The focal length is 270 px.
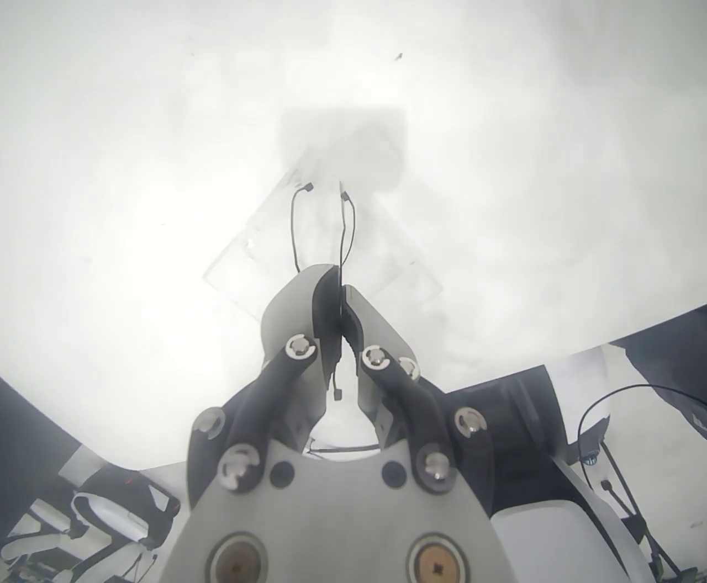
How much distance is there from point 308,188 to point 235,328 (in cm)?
12.8

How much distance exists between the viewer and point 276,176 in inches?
6.07

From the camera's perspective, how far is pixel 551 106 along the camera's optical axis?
124 millimetres

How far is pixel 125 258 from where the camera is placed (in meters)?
0.192

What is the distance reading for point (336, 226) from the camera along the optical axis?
165 millimetres

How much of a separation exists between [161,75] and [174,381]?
0.248 meters

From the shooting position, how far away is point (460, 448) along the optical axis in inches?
2.65

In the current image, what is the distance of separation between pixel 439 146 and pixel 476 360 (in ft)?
0.521

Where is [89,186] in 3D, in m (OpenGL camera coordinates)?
(-0.172, 0.071, -0.167)

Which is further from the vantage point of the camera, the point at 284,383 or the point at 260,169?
the point at 260,169

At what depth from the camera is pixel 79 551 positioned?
2.254 metres

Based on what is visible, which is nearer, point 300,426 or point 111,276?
point 300,426

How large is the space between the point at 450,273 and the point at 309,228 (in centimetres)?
9.7

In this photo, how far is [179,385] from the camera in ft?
0.843

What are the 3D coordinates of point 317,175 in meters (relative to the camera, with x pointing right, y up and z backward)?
(-0.015, 0.067, -0.152)

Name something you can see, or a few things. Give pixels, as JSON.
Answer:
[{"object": "thin black zip tie", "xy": [342, 242]}, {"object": "clear sheet", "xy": [243, 259]}]

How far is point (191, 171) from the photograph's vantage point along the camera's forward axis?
0.157m

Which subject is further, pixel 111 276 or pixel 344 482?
pixel 111 276
